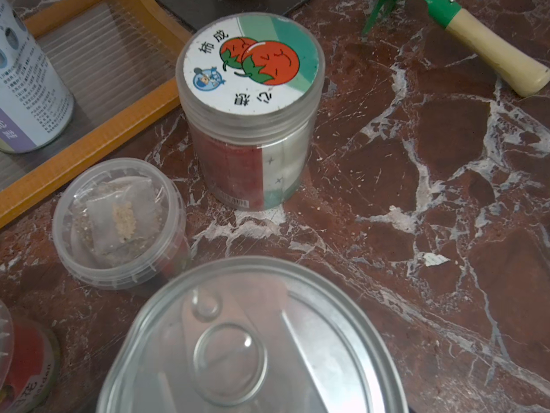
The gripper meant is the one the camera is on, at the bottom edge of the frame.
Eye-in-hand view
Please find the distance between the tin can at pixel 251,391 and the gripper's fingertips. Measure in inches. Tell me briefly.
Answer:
My estimate: 0.9 inches.
